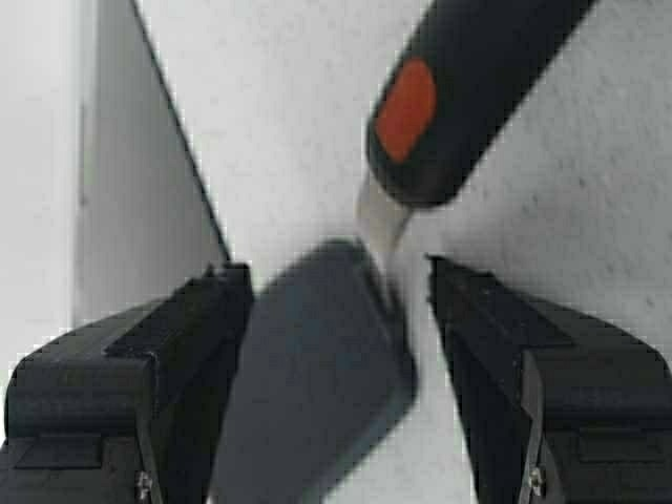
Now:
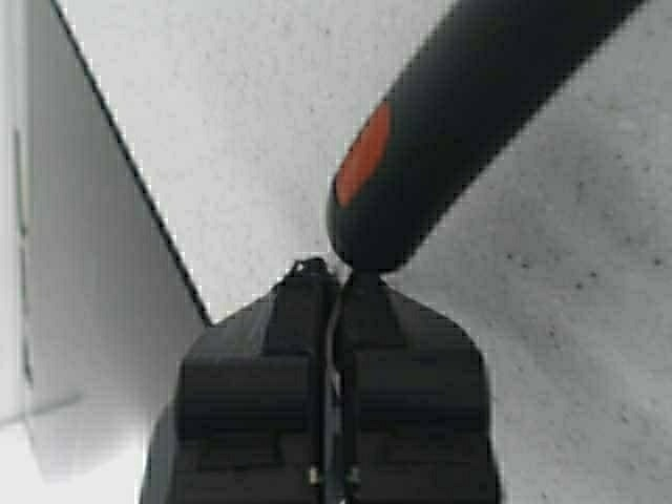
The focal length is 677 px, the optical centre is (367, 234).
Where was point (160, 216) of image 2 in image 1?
[199, 174]
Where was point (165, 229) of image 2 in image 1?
[202, 185]
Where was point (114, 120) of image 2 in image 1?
[169, 90]
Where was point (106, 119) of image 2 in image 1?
[162, 89]
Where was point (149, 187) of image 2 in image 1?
[193, 147]
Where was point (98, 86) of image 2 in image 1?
[158, 61]
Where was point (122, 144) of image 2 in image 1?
[174, 111]
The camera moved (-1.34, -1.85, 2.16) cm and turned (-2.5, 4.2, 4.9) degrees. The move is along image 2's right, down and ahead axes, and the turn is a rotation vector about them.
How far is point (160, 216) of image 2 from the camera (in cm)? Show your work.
Same point in image 1: (199, 174)
Lens distortion: small
Corrected for the turn = (199, 174) rotated by (2.5, -4.2, -4.9) degrees = (138, 160)
Shift in y = 160 - 216 = -56 px
Pixels from centre = 160 - 234 = -74 px
Depth = (focal length × move down - pixels from centre × move ahead) / shift = (677 × (-1.85) - (-74) × 2.16) / (-56) = (-1252.45 - (-159.84)) / (-56) = -1092.61 / (-56) = 19.5 cm
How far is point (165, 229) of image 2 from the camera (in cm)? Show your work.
Same point in image 1: (202, 185)
Lens distortion: small
Corrected for the turn = (202, 185) rotated by (2.5, -4.2, -4.9) degrees = (143, 171)
Shift in y = 171 - 229 = -58 px
Pixels from centre = 171 - 234 = -63 px
Depth = (focal length × move down - pixels from centre × move ahead) / shift = (677 × (-1.85) - (-63) × 2.16) / (-58) = (-1252.45 - (-136.08)) / (-58) = -1116.37 / (-58) = 19.2 cm
